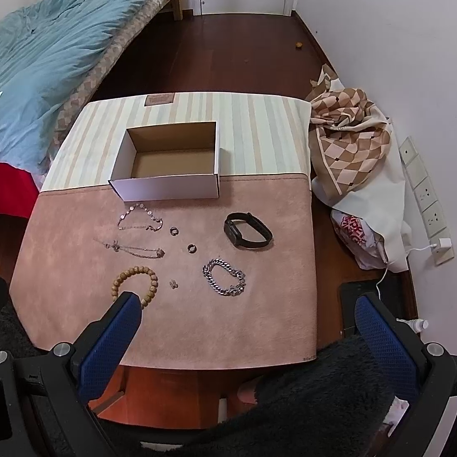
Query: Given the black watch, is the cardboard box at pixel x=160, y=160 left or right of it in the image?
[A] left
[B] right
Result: A
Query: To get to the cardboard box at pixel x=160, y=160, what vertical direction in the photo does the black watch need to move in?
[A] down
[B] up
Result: B
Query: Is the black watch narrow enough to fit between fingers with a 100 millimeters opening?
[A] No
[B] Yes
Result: B
